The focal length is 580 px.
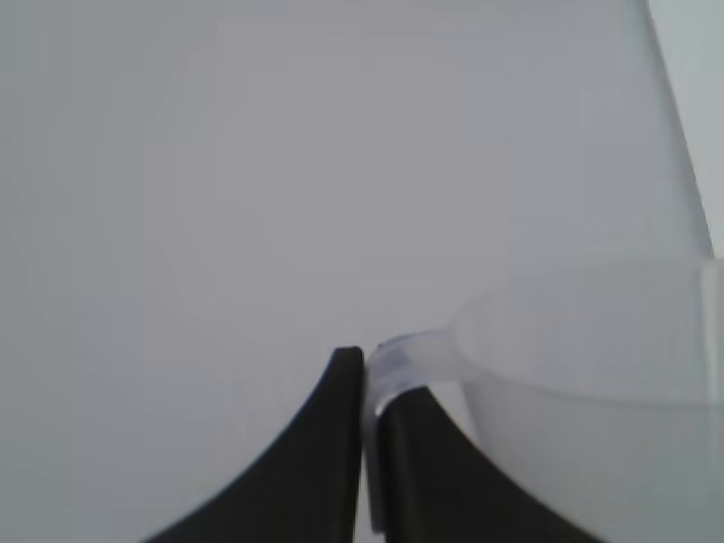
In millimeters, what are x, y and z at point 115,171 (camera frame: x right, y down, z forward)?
(-140, -47, 325)

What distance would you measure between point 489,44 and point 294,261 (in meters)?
0.173

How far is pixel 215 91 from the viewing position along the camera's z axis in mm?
336

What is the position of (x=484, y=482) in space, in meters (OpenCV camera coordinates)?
(0.015, 0.029, 0.074)

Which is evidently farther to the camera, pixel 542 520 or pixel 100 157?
pixel 100 157

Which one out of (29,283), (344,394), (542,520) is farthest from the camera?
(29,283)

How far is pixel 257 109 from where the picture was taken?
33.5 cm

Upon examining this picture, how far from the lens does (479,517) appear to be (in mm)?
65

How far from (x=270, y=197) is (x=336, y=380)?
0.775 feet

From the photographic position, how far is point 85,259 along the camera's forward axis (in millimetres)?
317

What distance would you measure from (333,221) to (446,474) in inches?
10.12

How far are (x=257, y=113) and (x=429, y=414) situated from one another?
27.4cm

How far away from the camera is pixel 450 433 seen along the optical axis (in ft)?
0.287

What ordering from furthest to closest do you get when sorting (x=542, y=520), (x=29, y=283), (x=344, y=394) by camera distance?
(x=29, y=283)
(x=344, y=394)
(x=542, y=520)

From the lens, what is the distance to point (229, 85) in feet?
1.104

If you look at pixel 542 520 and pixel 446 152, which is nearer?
pixel 542 520

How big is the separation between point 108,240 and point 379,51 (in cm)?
18.7

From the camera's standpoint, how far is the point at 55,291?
314 millimetres

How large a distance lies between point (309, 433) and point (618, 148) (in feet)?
1.030

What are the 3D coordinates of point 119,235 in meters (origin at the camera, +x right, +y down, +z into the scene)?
(-0.136, -0.011, 0.320)

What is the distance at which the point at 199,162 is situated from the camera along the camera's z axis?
0.328m

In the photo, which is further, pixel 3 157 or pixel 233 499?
pixel 3 157

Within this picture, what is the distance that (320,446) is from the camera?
0.271 ft
